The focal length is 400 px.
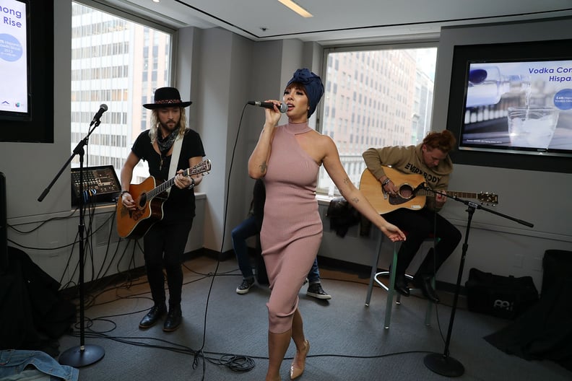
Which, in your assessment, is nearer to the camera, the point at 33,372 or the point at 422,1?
the point at 33,372

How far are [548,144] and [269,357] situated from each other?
2.91m

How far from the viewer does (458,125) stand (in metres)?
3.60

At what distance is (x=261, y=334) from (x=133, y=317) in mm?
945

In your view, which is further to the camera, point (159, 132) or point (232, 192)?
point (232, 192)

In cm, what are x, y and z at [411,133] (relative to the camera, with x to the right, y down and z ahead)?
(133, -61, 422)

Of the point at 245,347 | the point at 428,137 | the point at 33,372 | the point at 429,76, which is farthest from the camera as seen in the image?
the point at 429,76

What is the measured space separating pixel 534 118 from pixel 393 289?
1.90 metres

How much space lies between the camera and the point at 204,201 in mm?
4316

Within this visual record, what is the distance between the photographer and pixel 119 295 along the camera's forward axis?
3258 mm

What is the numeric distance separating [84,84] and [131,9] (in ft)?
2.73

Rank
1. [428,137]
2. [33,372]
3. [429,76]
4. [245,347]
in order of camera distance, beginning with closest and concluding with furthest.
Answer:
[33,372] < [245,347] < [428,137] < [429,76]

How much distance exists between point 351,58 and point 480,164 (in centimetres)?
182

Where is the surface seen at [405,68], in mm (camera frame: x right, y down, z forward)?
(1256, -1279, 4172)

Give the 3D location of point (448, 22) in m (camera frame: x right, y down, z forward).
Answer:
(1.39, -1.43, 3.38)

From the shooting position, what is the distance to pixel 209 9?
11.0 ft

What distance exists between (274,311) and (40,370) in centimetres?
131

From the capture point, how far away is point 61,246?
299cm

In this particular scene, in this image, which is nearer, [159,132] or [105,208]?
[159,132]

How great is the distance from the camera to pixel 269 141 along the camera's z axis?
1.82 m

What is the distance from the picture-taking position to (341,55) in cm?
445

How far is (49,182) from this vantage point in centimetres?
285

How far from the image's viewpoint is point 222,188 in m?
4.20
